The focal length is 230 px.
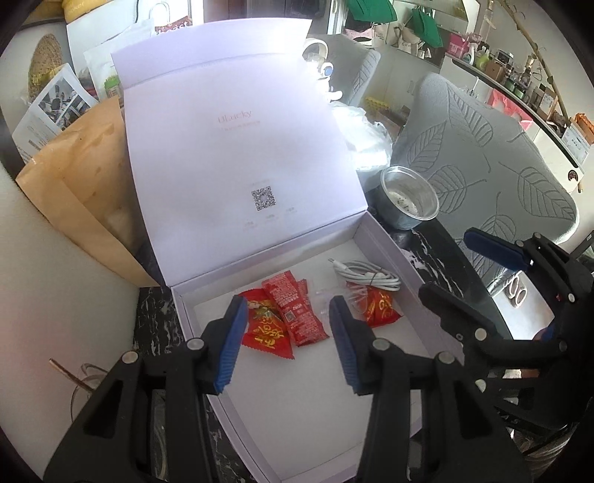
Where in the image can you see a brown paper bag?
(82, 193)

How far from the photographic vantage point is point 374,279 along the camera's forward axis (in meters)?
0.21

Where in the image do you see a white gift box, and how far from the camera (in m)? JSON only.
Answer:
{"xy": [390, 260], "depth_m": 0.235}

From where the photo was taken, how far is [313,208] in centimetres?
22.2

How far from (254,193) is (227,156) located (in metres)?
0.04

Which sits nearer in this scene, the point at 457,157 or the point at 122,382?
the point at 122,382

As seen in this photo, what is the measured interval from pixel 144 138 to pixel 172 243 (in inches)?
4.20

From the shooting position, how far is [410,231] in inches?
12.06

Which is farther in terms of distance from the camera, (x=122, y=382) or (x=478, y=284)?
(x=478, y=284)

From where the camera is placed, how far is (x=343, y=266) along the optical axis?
0.760 ft

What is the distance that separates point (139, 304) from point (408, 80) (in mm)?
2325

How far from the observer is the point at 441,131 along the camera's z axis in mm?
350

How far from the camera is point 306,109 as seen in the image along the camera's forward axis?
0.725ft

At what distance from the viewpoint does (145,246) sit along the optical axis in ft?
0.86

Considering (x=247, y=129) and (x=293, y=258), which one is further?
(x=293, y=258)

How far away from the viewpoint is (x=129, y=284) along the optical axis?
0.21 m

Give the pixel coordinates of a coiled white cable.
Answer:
[368, 279]

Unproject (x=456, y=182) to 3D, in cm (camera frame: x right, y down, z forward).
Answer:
(33.5, -11.5, 35.8)

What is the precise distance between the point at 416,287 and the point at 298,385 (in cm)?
15.5

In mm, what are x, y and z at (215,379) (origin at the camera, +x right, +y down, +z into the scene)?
(-25, 47, 63)
